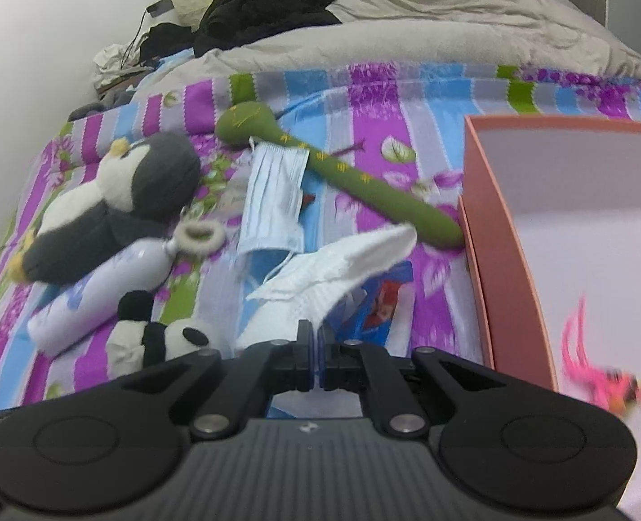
Q1. Work out how far the salmon-pink open cardboard box at pixel column 503, row 247 is from the camera's viewpoint.
A1. 0.178 m.

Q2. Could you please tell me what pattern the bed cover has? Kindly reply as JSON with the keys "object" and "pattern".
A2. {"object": "bed cover", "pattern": "multicoloured stripes with leaf and floral motifs"}

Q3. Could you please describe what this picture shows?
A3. A black gripper is held over a bed with a colourful striped cover, where plush toys, a face mask, a crumpled white tissue, a white bottle and other small items lie beside an open box with a pink toy in it.

Q4. Tell me how far it is between the salmon-pink open cardboard box at pixel column 503, row 247 and pixel column 73, row 45.
A4. 1.994 m.

Q5. How far off is pixel column 73, row 45 from whoever took this picture?
A5. 1.096 m.

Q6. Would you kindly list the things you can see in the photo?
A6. I can see a penguin plush, a panda plush, a green snake plush, a white bottle, a face mask, a white tissue, a blue packet, an open box holding a pink toy, and a black gripper on a bed.

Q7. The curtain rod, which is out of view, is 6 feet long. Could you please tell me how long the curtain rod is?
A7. The curtain rod is 6 feet long.

